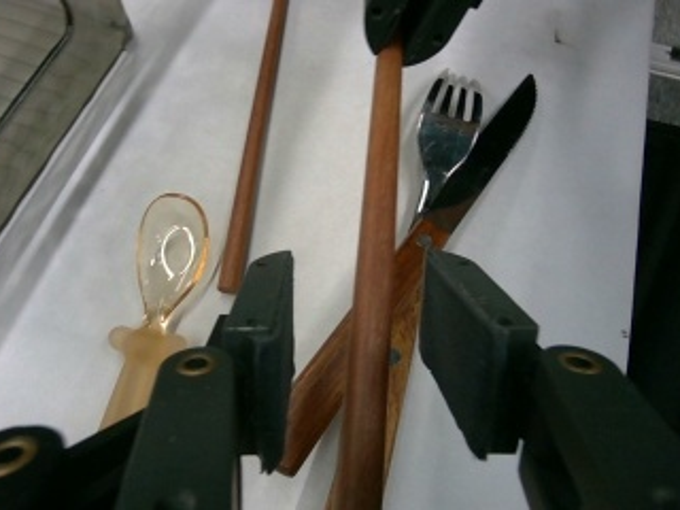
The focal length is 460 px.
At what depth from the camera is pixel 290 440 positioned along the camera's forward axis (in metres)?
0.13

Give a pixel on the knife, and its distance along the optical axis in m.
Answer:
(481, 149), 0.193 m

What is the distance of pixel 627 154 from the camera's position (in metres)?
0.21

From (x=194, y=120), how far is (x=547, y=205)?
0.515 feet

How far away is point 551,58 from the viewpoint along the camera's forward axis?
22.9 centimetres

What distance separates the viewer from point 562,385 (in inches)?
2.42

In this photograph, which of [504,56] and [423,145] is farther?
[504,56]

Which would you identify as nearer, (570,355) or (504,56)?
(570,355)

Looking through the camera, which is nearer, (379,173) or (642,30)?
(379,173)

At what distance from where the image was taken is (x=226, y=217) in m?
0.19

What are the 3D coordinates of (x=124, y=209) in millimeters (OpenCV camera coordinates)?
(-88, -19, 184)

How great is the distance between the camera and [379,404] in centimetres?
8.7

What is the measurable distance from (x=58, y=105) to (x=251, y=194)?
0.09m

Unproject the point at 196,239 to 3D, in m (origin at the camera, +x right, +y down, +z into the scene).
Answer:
(-0.057, -0.006, 0.181)

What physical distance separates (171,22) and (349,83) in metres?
0.10

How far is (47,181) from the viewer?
186 millimetres

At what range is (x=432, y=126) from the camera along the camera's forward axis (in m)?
0.19

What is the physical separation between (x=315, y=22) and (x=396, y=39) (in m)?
0.12
